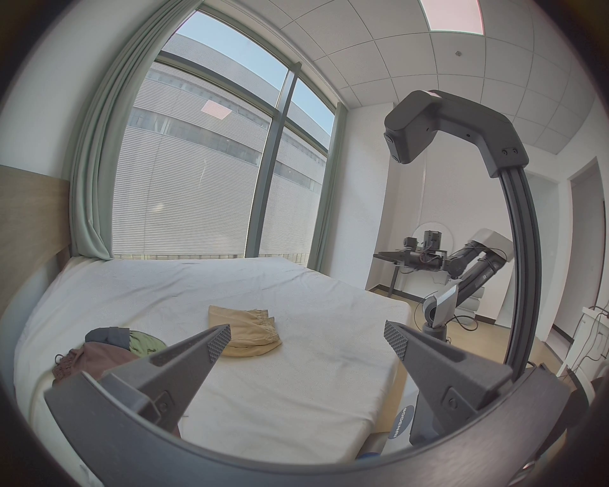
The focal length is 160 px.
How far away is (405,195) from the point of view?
7.836 feet

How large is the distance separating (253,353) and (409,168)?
10.284 ft

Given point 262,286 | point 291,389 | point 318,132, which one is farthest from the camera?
point 318,132

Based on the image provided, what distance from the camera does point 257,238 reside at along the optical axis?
67.04 inches

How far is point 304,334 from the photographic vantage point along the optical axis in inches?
23.96

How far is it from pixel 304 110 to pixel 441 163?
231.0 centimetres

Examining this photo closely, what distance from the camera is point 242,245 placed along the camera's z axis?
67.75 inches

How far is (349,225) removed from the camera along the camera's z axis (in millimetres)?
2254

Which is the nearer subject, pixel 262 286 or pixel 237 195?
pixel 262 286

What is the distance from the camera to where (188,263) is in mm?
1068

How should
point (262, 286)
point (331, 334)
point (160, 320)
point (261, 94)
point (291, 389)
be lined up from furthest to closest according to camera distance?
point (261, 94) > point (262, 286) > point (331, 334) > point (160, 320) > point (291, 389)

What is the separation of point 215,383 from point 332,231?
7.393ft

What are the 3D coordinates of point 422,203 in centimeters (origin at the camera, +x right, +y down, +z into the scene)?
(188.8, -64.5, 224.8)

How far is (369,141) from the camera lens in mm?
2056

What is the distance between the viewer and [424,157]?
217.7 centimetres

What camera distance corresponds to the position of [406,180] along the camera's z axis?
236.9 cm

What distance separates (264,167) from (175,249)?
118.2 centimetres

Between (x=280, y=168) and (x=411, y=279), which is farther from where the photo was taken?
(x=411, y=279)

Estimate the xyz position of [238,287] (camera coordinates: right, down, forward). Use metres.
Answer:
(-0.385, 0.257, 0.909)

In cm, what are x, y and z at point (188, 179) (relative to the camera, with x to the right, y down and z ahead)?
(-98.3, -54.2, 116.1)

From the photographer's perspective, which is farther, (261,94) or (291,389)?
(261,94)

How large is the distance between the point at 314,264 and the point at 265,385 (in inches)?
79.59

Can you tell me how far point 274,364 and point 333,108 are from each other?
3.317 metres
